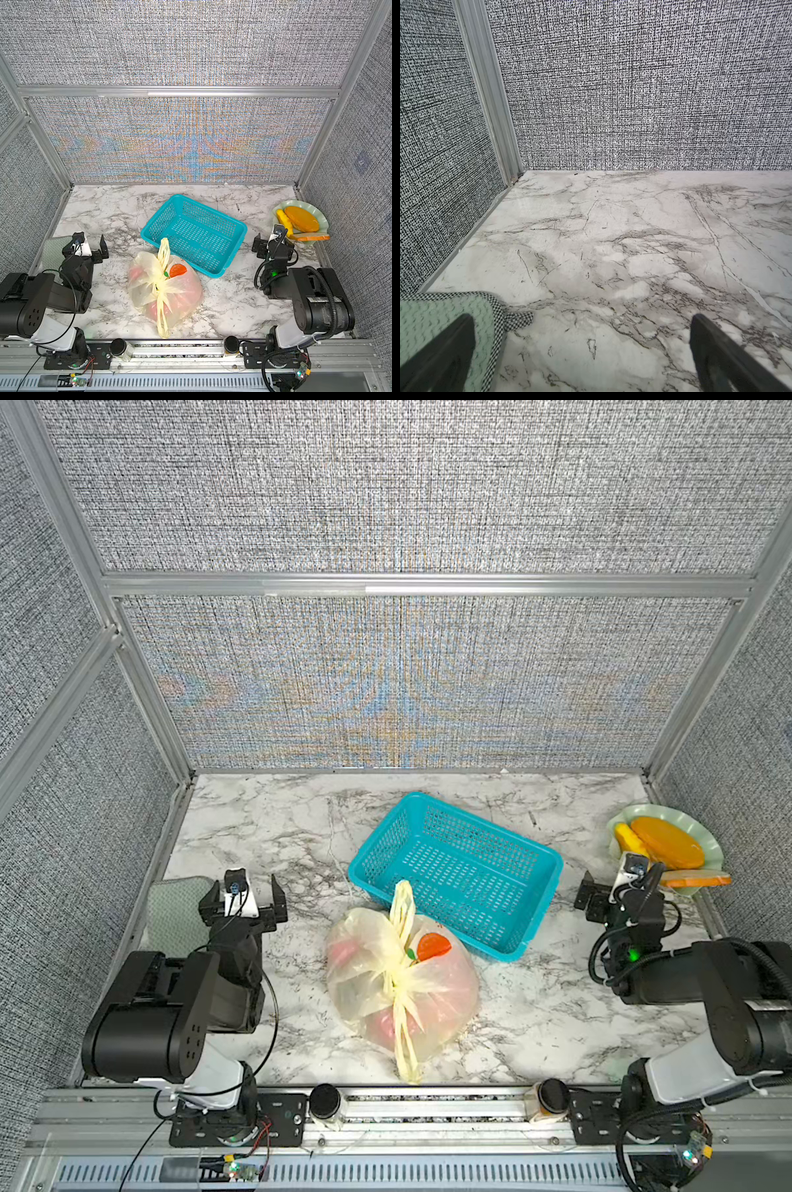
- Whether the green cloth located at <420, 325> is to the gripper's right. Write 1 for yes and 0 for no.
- 0
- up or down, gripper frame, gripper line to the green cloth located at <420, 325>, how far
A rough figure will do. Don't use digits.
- Down by ten centimetres
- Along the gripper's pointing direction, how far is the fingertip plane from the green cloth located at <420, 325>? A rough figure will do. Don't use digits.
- Seven centimetres
